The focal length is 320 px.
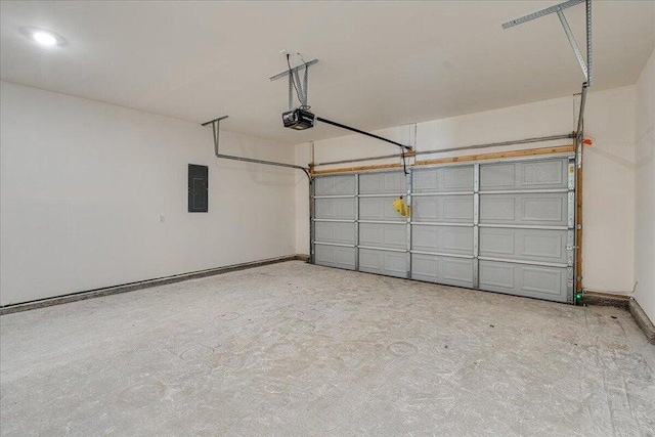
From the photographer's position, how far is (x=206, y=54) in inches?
119

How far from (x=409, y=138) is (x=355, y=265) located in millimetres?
2627

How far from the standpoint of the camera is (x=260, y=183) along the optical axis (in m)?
6.64

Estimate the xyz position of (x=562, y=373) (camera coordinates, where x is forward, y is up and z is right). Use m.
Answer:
(2.33, -1.14, 1.73)

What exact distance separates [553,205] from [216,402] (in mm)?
4562

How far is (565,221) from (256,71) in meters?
4.28

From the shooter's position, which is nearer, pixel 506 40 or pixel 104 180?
pixel 506 40

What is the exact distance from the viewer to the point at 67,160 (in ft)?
13.4

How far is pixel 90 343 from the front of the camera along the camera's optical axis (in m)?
2.90

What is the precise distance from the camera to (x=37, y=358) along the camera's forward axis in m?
2.61

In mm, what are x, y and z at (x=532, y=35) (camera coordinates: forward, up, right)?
(2701, 1562, 1750)

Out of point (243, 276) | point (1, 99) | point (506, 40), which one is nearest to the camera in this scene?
point (506, 40)

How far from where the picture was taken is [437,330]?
3.17 metres

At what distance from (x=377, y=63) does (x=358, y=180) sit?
3.16 meters

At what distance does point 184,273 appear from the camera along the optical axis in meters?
5.38

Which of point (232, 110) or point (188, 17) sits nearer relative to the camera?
point (188, 17)

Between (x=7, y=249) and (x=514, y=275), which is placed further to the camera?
(x=514, y=275)

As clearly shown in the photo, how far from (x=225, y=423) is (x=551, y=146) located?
4866 millimetres

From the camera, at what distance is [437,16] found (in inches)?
95.7

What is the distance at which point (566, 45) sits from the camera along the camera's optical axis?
2863mm

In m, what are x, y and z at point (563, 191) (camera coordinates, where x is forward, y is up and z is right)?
(4.18, 0.35, 3.11)

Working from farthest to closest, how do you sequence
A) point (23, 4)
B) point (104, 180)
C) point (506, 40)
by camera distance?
point (104, 180)
point (506, 40)
point (23, 4)

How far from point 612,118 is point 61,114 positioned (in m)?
6.89
